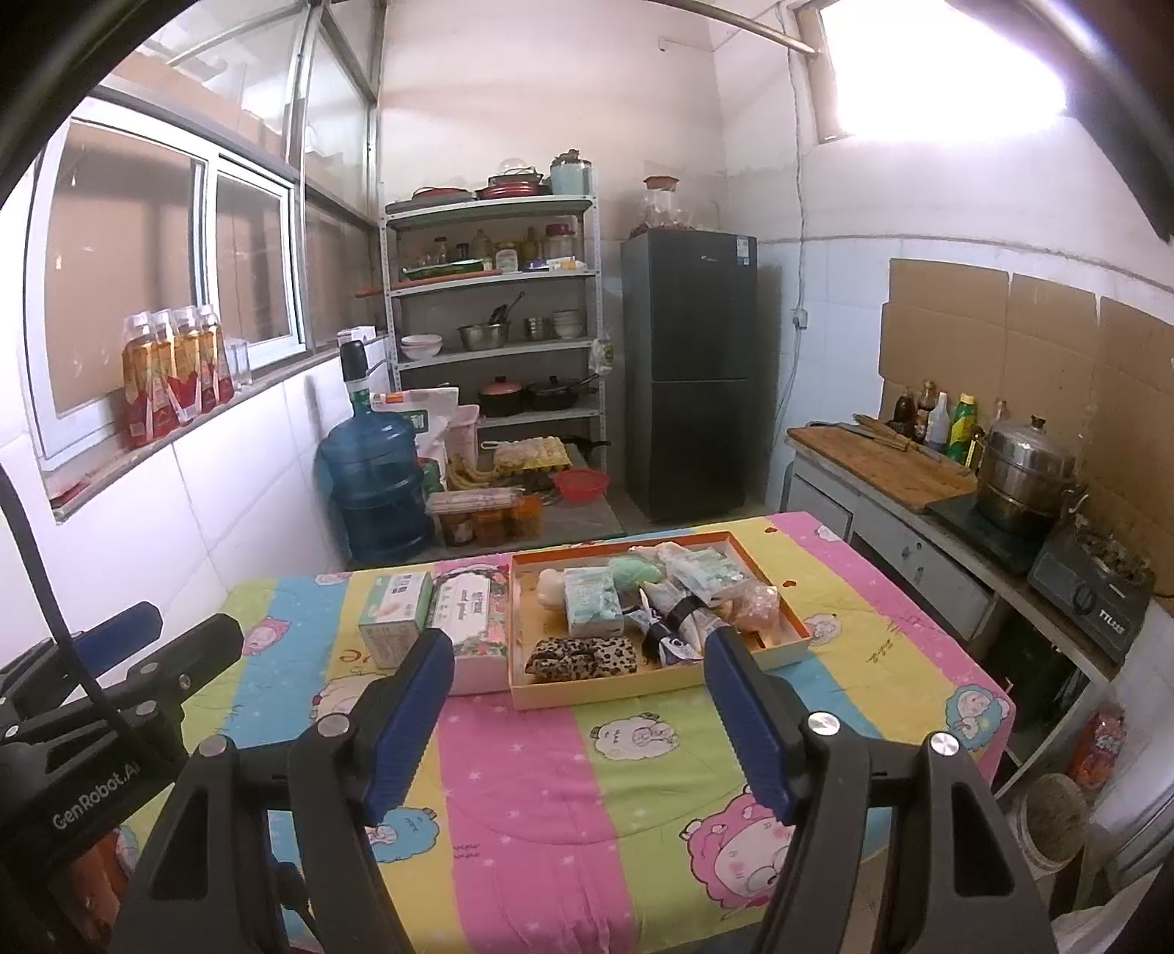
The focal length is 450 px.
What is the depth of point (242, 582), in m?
0.618
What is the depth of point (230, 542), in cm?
59.9
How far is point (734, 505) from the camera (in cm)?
240.8
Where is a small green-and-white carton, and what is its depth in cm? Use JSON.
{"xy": [397, 613], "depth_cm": 41.9}
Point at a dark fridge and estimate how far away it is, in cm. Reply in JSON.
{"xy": [694, 382], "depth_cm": 204.4}
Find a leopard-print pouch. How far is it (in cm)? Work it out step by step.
Position in the image: (584, 657)
Edge pixels: (527, 662), (637, 653)
Span in the image = sqrt((637 - 527)**2 + (662 - 653)**2) = 110 px
Actual span ~ 10.4 cm
Distance = focal length * actual span / span in the image = 450 * 10.4 / 110 = 42.5 cm
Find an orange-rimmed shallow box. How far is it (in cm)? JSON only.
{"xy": [797, 632], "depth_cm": 42.6}
